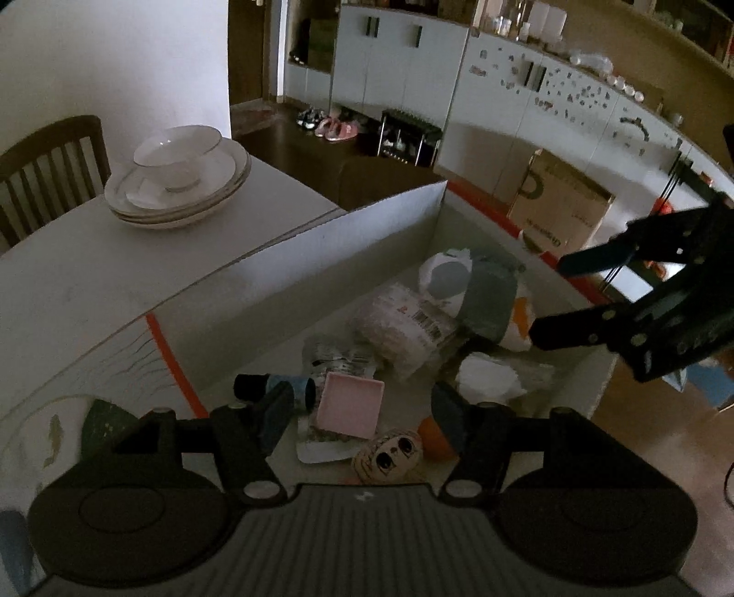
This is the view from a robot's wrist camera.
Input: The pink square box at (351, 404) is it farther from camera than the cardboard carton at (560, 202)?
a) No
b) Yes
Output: a
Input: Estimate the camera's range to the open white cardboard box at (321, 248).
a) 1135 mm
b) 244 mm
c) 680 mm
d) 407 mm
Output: b
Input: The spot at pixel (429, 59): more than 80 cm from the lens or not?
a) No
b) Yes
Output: b
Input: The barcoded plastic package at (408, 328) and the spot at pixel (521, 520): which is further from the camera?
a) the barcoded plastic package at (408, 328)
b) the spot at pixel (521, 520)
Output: a
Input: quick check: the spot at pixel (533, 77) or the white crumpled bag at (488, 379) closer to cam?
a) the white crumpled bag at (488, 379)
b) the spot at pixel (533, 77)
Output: a
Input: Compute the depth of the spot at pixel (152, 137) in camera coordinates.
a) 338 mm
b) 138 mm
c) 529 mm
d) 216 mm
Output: a
